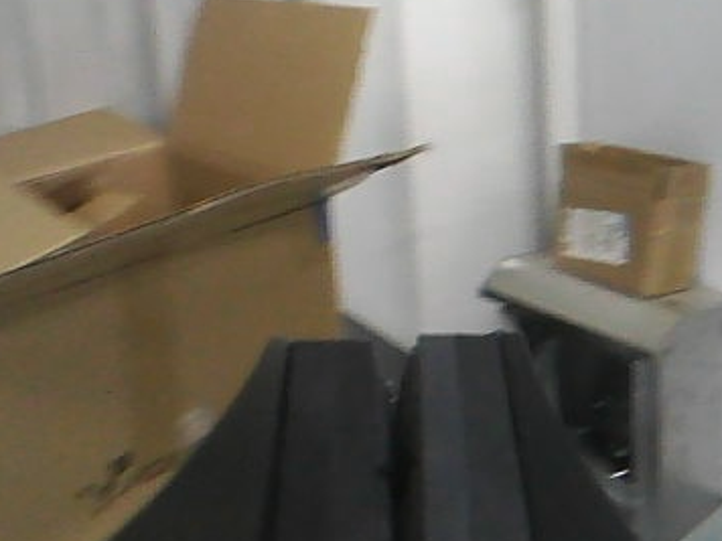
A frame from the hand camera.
Determine whether the cardboard box near (629, 227) is wider than 9 centimeters. (yes/no) Answer: yes
the depth at the cardboard box near (629, 227)? Answer: 148 centimeters
